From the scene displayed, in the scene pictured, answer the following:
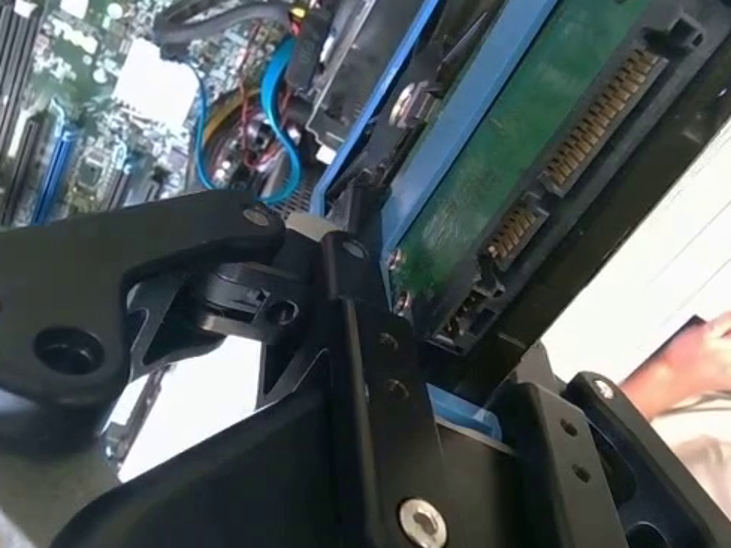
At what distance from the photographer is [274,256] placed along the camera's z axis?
0.11 meters

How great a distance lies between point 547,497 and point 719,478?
0.83 m

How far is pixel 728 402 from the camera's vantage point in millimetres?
829

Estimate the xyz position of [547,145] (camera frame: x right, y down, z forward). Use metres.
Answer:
(0.030, -0.021, 0.096)

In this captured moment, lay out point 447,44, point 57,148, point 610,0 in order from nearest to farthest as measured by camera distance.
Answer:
point 610,0 → point 447,44 → point 57,148

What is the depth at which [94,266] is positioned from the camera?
0.261 ft

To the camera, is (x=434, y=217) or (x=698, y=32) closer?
(x=698, y=32)

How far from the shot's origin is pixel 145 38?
0.36 m

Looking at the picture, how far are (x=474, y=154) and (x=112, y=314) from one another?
0.07 metres

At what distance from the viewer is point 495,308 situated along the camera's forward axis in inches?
4.14

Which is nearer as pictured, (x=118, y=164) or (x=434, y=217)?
(x=434, y=217)

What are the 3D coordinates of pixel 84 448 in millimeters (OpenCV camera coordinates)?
(-32, 20, 69)

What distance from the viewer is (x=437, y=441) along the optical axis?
3.06 inches

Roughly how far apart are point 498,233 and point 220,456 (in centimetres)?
6.0

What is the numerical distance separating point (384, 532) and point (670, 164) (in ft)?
0.22

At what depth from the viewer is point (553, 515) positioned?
0.08 m

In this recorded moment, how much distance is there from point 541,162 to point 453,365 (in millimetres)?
41

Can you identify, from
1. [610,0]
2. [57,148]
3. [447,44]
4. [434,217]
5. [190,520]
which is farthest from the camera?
[57,148]

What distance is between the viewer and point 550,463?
8.8 cm

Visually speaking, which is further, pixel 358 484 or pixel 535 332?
pixel 535 332

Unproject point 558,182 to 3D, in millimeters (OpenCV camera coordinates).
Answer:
(32, -15, 96)

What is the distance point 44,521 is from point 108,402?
0.042 feet

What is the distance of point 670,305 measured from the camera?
0.48 m
